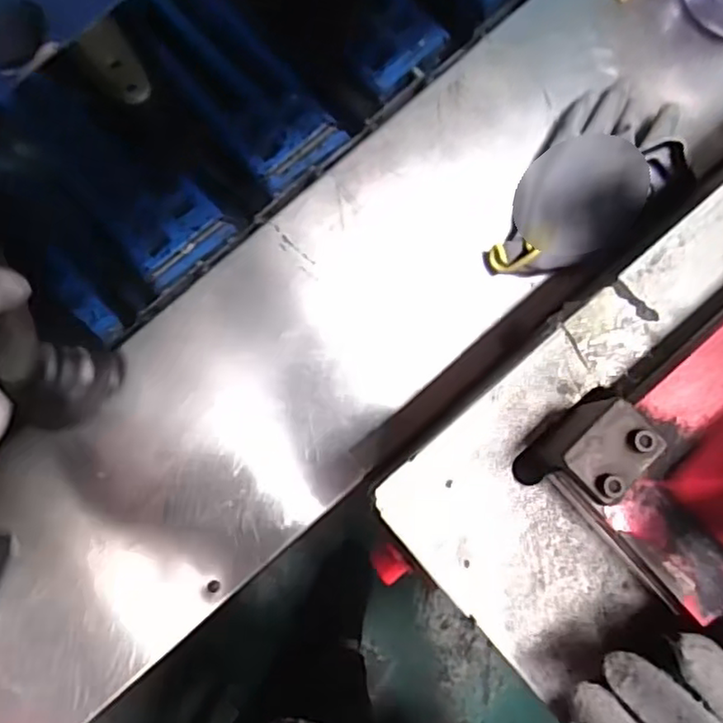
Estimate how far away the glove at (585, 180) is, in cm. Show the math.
Endpoints: (627, 87), (510, 275)
Actual size: about 19.2 cm
Size in the image = sqrt((627 - 510)^2 + (275 - 87)^2) = 221 px
Focal length: about 660 px
Depth = focal length * actual size / size in the image = 660 * 19.2 / 221 = 57.3 cm
